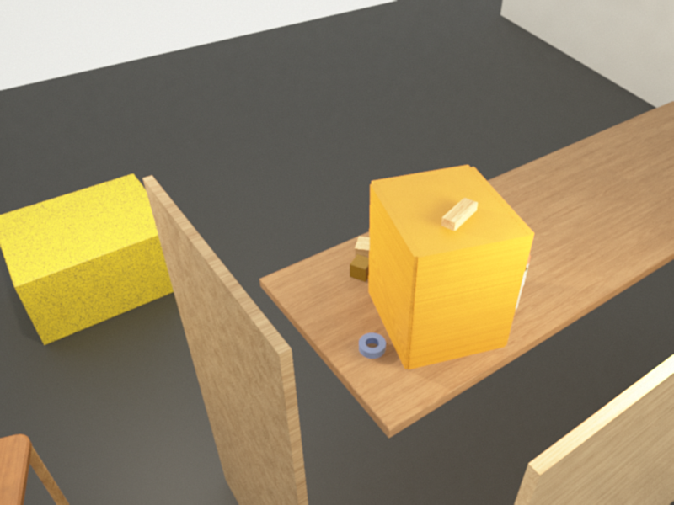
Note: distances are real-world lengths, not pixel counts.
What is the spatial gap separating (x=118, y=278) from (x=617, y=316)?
2205 mm

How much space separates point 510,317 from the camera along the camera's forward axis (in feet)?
4.160

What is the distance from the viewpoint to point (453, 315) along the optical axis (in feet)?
3.969

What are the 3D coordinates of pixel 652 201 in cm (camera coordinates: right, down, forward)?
(98.0, -15.8, 177.6)

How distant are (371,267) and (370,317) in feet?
0.412

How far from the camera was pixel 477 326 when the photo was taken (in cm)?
125.5

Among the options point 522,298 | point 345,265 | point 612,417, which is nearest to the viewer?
point 612,417

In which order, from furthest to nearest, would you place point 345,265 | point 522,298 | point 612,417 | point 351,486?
1. point 351,486
2. point 345,265
3. point 522,298
4. point 612,417

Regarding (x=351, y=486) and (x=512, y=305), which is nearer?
(x=512, y=305)

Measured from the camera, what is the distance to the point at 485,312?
1.234m

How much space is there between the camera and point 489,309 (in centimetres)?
123.1

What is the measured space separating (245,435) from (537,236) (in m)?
0.976

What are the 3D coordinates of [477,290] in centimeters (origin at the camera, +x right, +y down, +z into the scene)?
(29.0, 7.9, 118.2)

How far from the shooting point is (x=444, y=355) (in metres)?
1.288

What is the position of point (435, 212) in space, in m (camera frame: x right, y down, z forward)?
(0.206, -0.083, 1.190)

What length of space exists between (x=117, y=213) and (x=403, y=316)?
1848 mm

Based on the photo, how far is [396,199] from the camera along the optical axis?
4.034 feet

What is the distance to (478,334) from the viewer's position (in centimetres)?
127.5

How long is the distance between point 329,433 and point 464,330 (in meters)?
1.030

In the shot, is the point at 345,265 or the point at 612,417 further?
the point at 345,265

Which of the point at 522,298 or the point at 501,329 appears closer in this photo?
the point at 501,329

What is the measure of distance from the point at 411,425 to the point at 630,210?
1.057 meters

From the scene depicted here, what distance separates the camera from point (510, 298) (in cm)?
122.7
